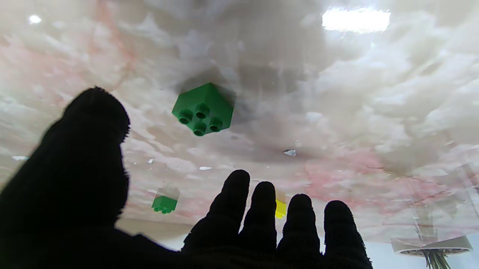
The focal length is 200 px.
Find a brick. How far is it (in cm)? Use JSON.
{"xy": [203, 109], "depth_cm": 14.0}
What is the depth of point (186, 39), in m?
0.122
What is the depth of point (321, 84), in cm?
14.1
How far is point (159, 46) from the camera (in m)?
0.128
